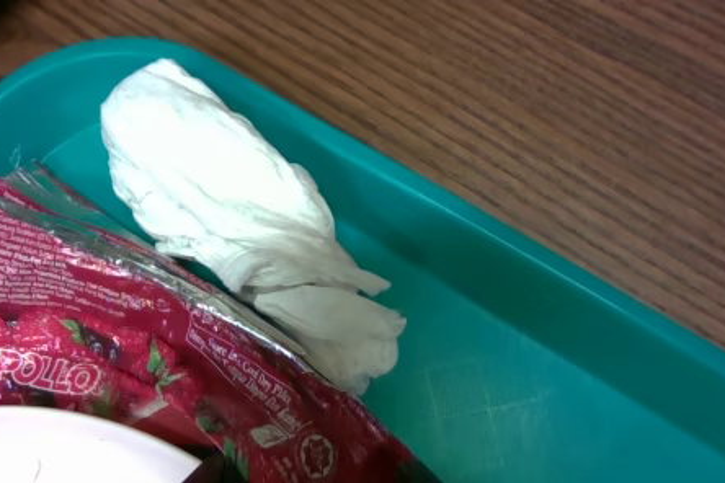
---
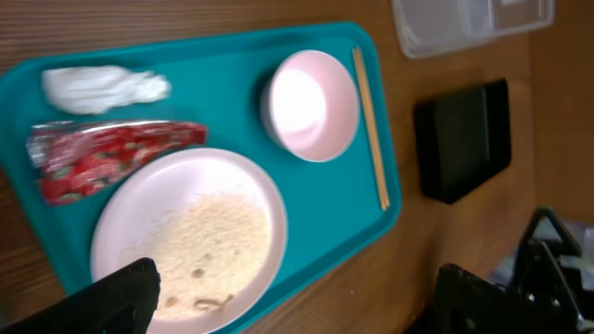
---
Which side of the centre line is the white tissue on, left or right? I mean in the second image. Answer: left
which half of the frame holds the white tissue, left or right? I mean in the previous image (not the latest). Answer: left
